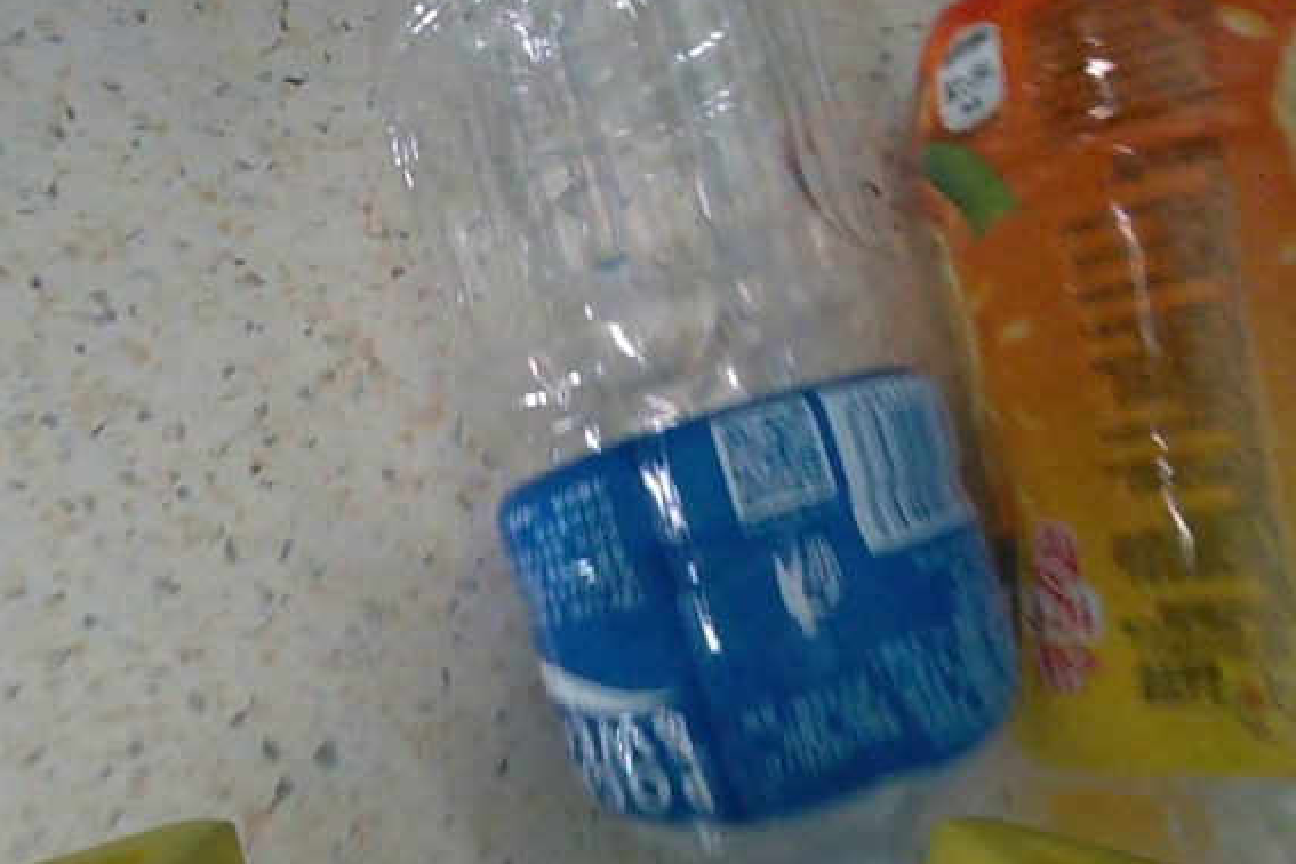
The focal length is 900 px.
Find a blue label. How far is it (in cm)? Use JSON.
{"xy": [760, 584], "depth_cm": 9.9}
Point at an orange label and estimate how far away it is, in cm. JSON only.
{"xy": [1105, 120], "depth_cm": 12.4}
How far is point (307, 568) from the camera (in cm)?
15.1
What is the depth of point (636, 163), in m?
0.109
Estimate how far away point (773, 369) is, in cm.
10.4
